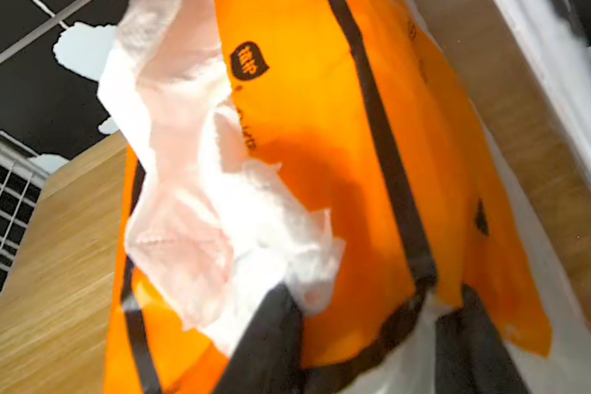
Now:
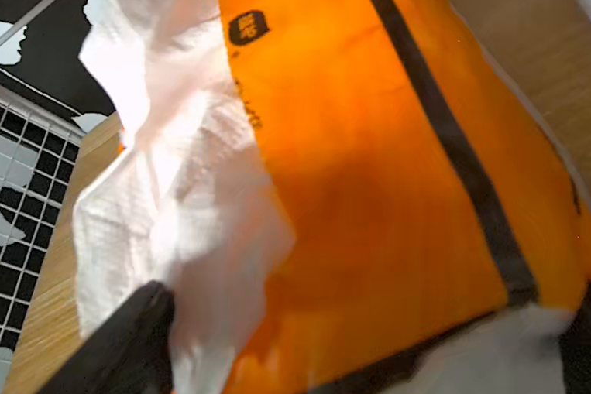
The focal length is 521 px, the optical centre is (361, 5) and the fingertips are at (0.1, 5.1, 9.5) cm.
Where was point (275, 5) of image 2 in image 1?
[267, 38]
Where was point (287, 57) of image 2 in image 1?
[280, 89]
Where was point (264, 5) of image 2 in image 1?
[257, 37]
